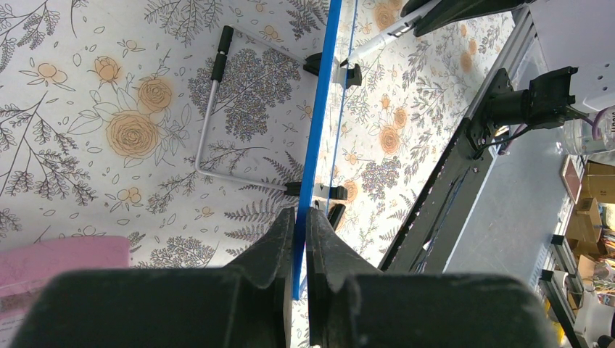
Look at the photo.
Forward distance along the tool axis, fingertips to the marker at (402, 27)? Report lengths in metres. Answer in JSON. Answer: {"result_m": 0.14}
